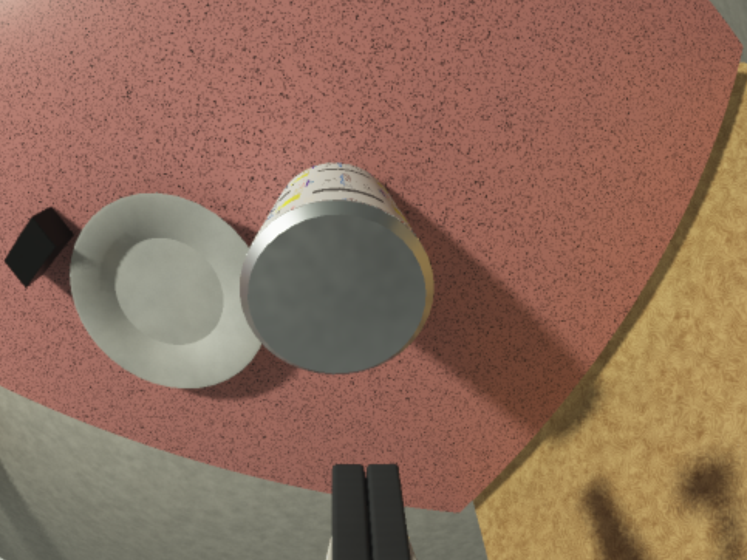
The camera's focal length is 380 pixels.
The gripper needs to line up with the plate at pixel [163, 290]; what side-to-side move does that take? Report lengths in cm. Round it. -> 13 cm to the left
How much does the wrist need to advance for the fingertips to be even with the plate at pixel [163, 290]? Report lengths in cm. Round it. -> 16 cm
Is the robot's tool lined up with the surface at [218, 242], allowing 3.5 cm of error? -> no
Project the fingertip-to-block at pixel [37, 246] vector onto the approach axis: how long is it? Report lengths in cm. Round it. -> 14 cm
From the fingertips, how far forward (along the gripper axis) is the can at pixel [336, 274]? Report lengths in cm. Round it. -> 6 cm
